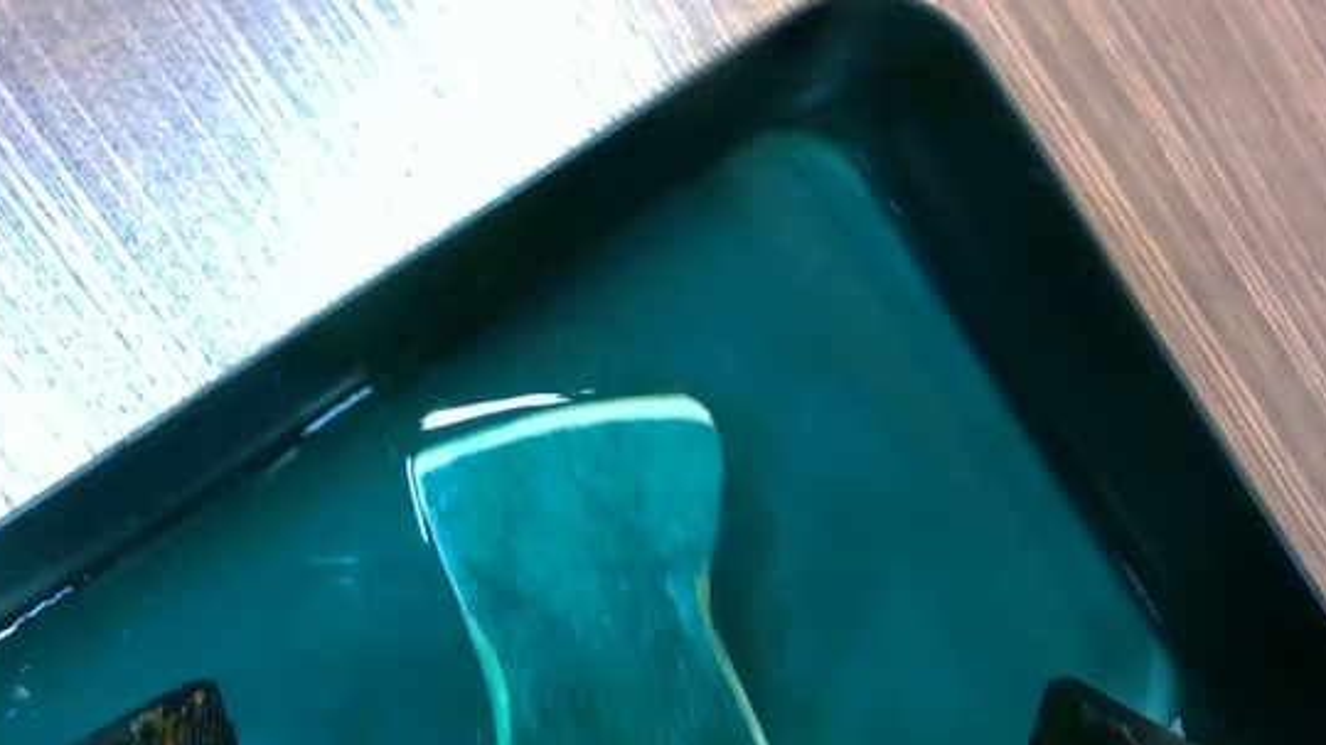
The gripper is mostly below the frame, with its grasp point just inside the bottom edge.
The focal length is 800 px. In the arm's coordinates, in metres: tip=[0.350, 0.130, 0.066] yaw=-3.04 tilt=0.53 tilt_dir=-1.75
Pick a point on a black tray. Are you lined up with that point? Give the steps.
Black tray: pixel (862, 74)
Spot straight below the gripper: (589, 653)
Error right in the image ~ 0.055 m
Error up in the image ~ 0.112 m
Image right, in the arm's axes = (cos(yaw), sin(yaw)) = (cos(-3.04), sin(-3.04)) = (-0.995, -0.101)
Image up, in the arm's axes = (-sin(yaw), cos(yaw)) = (0.101, -0.995)
Move = error right * image right + error up * image up = 0.055 * (-0.995, -0.101) + 0.112 * (0.101, -0.995) = (-0.043, -0.117) m
Goal = tip + move = (0.350, 0.130) + (-0.043, -0.117) = (0.307, 0.013) m
Length of the move = sqrt((-0.043)**2 + (-0.117)**2) = 0.125 m
Lined up (within 0.02 m)? 0.125 >= 0.02, so no
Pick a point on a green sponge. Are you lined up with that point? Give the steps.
Green sponge: pixel (571, 495)
Spot straight below the gripper: (589, 653)
Error right in the image ~ -0.003 m
Error up in the image ~ 0.027 m
Image right, in the arm's axes = (cos(yaw), sin(yaw)) = (cos(-3.04), sin(-3.04)) = (-0.995, -0.101)
Image up, in the arm's axes = (-sin(yaw), cos(yaw)) = (0.101, -0.995)
Move = error right * image right + error up * image up = -0.003 * (-0.995, -0.101) + 0.027 * (0.101, -0.995) = (0.006, -0.027) m
Goal = tip + move = (0.350, 0.130) + (0.006, -0.027) = (0.356, 0.103) m
Length of the move = sqrt(0.006**2 + (-0.027)**2) = 0.028 m
Lined up (within 0.02 m)? 0.028 >= 0.02, so no
